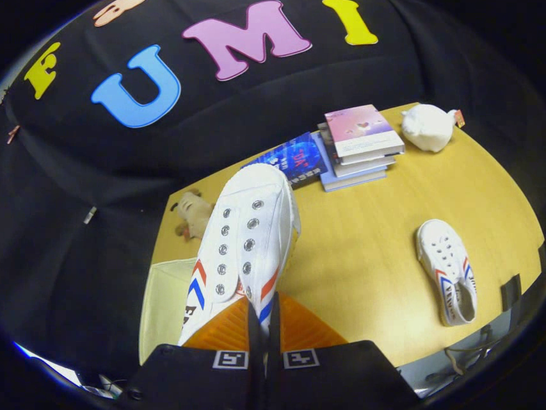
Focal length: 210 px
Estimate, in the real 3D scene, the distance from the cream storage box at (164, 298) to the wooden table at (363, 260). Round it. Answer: 41 cm.
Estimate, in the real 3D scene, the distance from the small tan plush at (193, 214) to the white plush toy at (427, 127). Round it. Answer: 70 cm.
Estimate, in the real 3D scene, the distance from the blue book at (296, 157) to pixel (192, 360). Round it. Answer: 56 cm.
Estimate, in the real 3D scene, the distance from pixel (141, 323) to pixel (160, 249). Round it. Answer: 44 cm.
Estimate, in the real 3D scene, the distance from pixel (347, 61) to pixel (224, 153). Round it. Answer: 66 cm.
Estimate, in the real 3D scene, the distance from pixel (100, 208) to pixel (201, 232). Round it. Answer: 75 cm.
